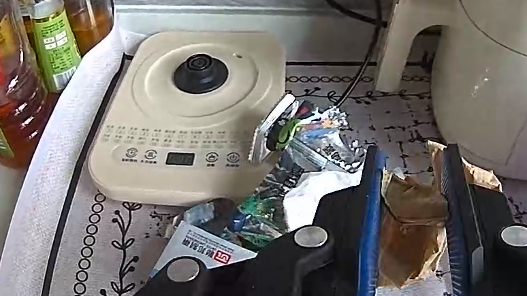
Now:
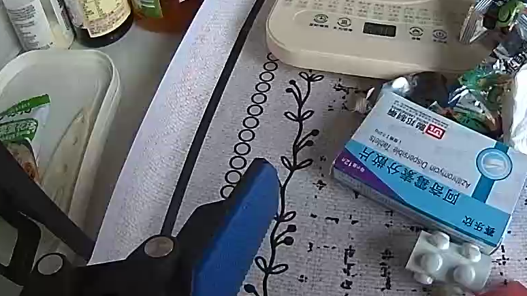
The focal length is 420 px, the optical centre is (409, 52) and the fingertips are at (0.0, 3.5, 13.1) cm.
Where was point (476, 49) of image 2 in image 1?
[264, 170]
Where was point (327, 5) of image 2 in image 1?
[137, 137]
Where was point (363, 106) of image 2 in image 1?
[169, 233]
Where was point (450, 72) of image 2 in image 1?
[238, 197]
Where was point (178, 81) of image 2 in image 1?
[26, 220]
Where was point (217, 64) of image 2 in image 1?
[58, 199]
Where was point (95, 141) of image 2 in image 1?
out of view
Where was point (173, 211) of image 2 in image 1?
out of view
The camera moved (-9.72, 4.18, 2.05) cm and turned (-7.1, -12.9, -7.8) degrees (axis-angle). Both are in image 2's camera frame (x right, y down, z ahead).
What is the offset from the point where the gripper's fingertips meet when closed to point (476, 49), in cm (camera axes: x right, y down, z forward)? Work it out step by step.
Match in image 1: (264, 170)
Lens distortion: too large to triangulate
Estimated depth ≈ 30.7 cm
Right of the camera = (x − centre x) × depth / focal length = (476 − 409) × 30.7 / 420 = 4.9 cm
Down from the camera = (y − centre y) × depth / focal length = (49 − 52) × 30.7 / 420 = -0.2 cm
Offset = (right, down, depth) − fingertips = (4.9, -0.2, 30.7) − (0.0, 3.5, 13.1) = (4.9, -3.7, 17.6) cm
Would the fingertips close on that exact spot? no
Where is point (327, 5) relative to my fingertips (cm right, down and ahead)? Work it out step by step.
Match in image 1: (137, 137)
Lens distortion: too large to triangulate
Estimated depth ≈ 32.3 cm
Right of the camera = (x − centre x) × depth / focal length = (327 − 409) × 32.3 / 420 = -6.3 cm
Down from the camera = (y − centre y) × depth / focal length = (5 − 52) × 32.3 / 420 = -3.6 cm
Offset = (right, down, depth) − fingertips = (-6.3, -3.6, 32.3) − (0.0, 3.5, 13.1) = (-6.3, -7.1, 19.2) cm
Would the fingertips close on that exact spot? no
